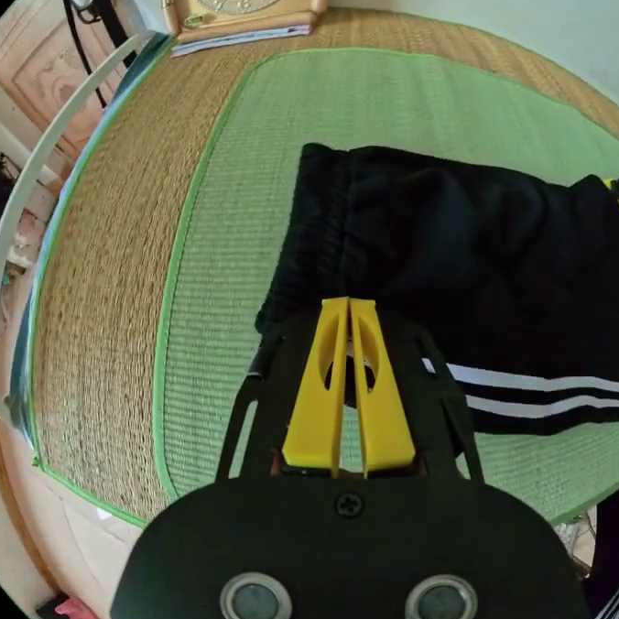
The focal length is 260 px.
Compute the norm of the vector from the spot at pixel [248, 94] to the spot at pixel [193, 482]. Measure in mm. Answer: approx. 487 mm
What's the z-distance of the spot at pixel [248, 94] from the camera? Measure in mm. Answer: approx. 304 mm
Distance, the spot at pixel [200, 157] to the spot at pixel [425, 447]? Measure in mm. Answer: approx. 365 mm
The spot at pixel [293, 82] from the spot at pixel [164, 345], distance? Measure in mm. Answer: approx. 391 mm
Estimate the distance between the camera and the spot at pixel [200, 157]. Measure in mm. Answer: approx. 285 mm
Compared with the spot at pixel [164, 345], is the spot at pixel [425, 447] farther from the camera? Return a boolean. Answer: false
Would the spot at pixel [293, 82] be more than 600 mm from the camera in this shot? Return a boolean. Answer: false
